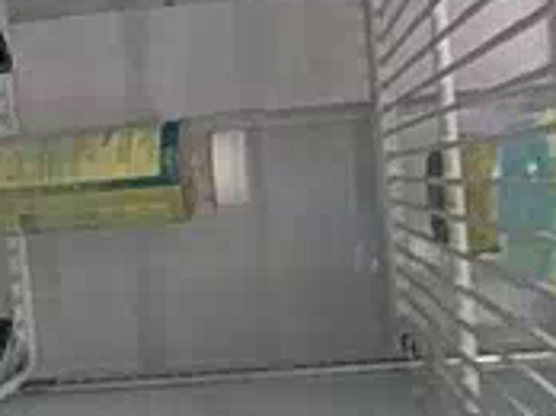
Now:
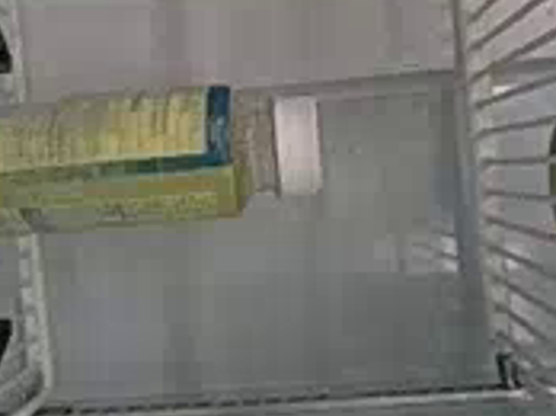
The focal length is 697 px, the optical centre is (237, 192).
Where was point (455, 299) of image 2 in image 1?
[370, 288]
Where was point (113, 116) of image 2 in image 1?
[90, 147]
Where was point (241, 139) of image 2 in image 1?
[187, 163]
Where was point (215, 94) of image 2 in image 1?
[168, 129]
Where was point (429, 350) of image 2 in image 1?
[350, 332]
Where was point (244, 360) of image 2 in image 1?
[198, 341]
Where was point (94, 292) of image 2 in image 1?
[73, 285]
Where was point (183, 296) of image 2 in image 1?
[148, 287]
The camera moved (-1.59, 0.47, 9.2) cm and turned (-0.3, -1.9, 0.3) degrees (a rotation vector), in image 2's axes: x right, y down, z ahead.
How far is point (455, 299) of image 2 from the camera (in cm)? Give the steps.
Match in image 1: (370, 288)
Lens distortion: small
Without the rotation = (370, 288) rotated by (0.3, 1.9, -0.3) degrees = (395, 284)
Disparity in x = 395 − 455 = -60 px
Pixels from centre = 395 − 237 = 158 px
Depth = (focal length × move right − pixels from centre × move ahead) / disparity = (697 × (-1.59) − 158 × 9.2) / (-60) = (-1108.23 − 1453.6) / (-60) = -2561.83 / (-60) = 42.7 cm
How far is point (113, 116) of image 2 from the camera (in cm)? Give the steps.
Match in image 1: (90, 147)
Lens distortion: small
Without the rotation = (90, 147) rotated by (0.3, 1.9, -0.3) degrees = (114, 144)
Disparity in y = 144 − 116 = 28 px
Pixels from centre = 144 − 192 = -48 px
Depth = (focal length × move down − pixels from centre × move ahead) / disparity = (697 × 0.47 − (-48) × 9.2) / 28 = (327.59 − (-441.6)) / 28 = 769.19 / 28 = 27.5 cm
